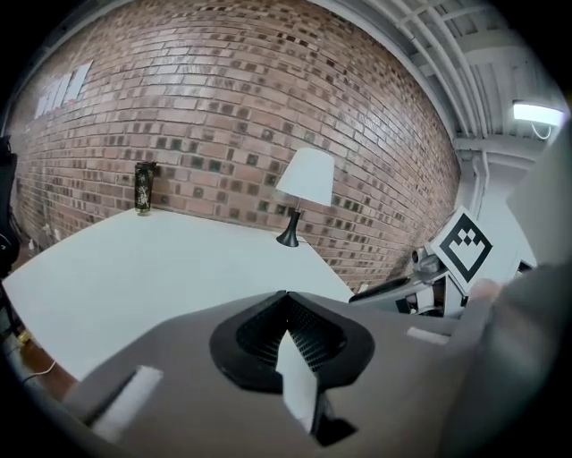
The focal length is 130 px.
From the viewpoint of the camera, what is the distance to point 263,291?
26.8 cm

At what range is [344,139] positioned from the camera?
585mm

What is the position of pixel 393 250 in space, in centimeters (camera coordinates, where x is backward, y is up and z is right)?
(-99.4, -19.8, 95.3)

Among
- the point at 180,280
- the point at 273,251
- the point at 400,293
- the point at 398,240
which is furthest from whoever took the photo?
the point at 398,240

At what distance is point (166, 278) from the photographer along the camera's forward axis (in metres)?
0.202

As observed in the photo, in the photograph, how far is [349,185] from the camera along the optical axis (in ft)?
2.213

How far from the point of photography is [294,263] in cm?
42.1

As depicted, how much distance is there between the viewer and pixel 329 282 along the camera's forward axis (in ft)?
1.191

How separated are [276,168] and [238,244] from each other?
1.175 feet

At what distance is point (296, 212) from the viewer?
0.526 metres

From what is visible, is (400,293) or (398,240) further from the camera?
(398,240)

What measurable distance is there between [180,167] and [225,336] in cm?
64.8

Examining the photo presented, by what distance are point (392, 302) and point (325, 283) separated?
10.19 inches

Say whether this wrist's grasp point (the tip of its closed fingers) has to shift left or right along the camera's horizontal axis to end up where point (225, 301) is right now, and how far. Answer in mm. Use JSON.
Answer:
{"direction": "left", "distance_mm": 115}

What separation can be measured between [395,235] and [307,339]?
4.080 feet

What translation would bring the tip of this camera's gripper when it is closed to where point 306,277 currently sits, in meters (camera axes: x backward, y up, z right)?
(-0.249, -0.086, 0.050)

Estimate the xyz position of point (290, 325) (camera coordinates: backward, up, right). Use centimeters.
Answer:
(-9.4, -7.8, 0.4)

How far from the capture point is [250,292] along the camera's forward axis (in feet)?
0.828

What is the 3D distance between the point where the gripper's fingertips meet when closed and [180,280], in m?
0.242

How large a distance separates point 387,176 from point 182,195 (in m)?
1.147

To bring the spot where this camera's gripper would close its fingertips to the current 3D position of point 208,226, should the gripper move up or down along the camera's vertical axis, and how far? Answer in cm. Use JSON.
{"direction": "up", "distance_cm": 5.7}

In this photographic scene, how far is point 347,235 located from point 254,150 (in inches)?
26.89

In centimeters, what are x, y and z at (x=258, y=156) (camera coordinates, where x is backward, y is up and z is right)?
(-52.2, 30.1, -11.2)

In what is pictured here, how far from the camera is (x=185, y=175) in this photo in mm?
468

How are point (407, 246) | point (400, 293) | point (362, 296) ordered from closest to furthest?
point (400, 293), point (362, 296), point (407, 246)

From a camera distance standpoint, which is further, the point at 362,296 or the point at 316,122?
the point at 316,122

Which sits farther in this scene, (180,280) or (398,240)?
(398,240)
